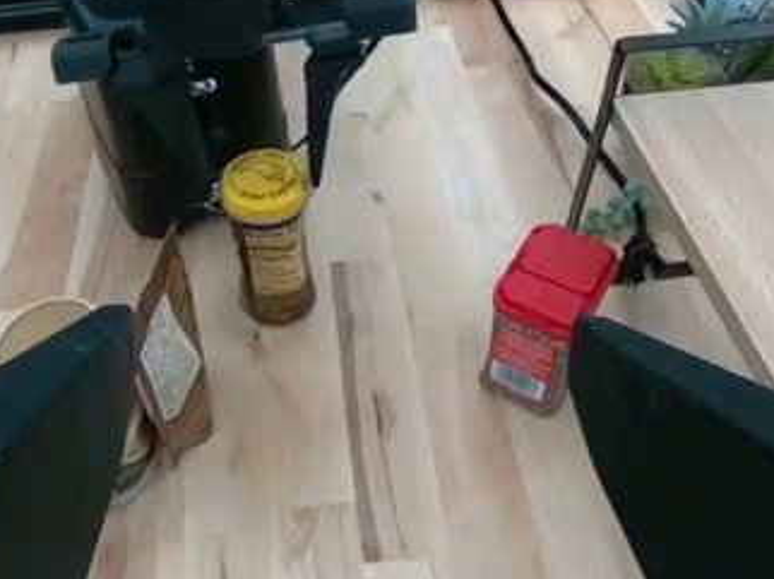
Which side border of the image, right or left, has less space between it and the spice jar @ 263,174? Left
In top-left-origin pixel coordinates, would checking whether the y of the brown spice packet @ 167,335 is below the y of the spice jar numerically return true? No
